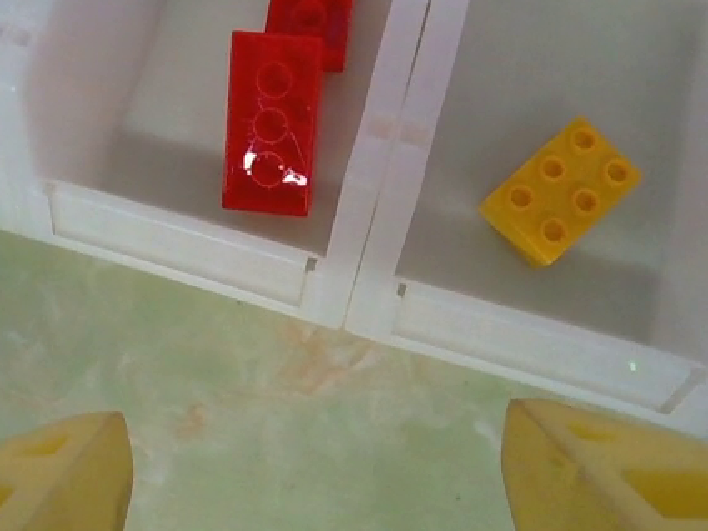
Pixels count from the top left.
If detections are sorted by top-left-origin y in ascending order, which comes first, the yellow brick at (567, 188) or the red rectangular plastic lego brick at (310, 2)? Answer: the red rectangular plastic lego brick
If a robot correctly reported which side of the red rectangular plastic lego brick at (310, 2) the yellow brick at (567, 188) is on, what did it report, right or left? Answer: right
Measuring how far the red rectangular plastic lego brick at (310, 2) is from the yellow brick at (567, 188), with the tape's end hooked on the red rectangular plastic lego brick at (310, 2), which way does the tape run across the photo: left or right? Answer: right
